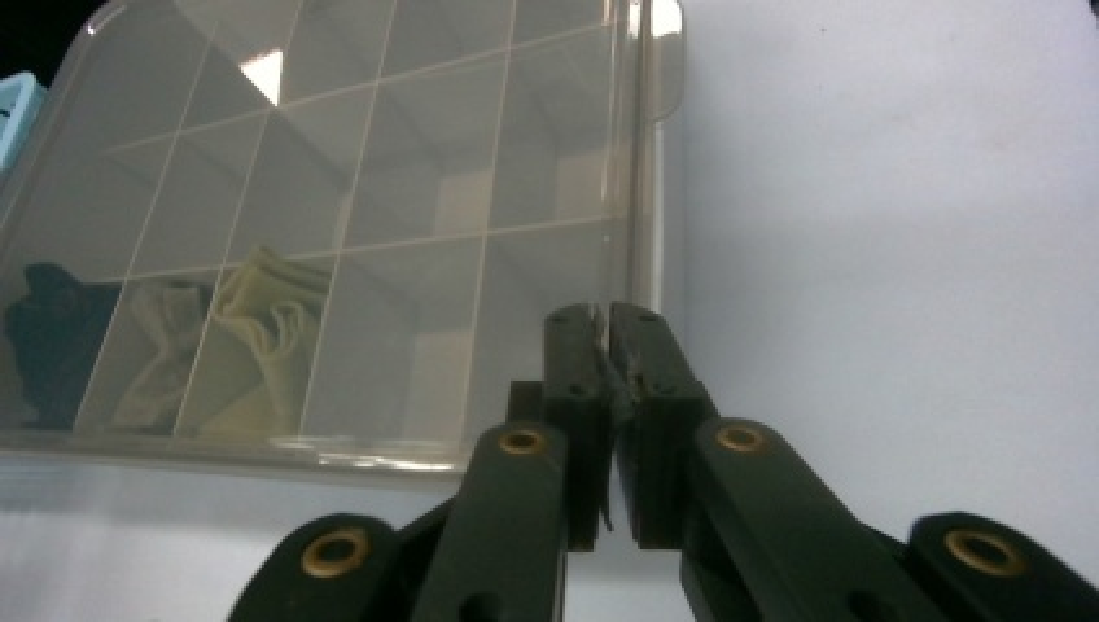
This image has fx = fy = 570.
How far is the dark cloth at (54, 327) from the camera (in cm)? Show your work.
Real size ~ 6.0 cm
Endpoints: (28, 405), (72, 274)
Size in the image = sqrt((72 - 28)**2 + (405 - 274)**2) = 138 px
Distance = focal length * real size / size in the image = 570 * 6.0 / 138 = 24.8 cm
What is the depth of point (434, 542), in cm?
6.2
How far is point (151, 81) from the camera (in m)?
0.300
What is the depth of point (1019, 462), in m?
0.161
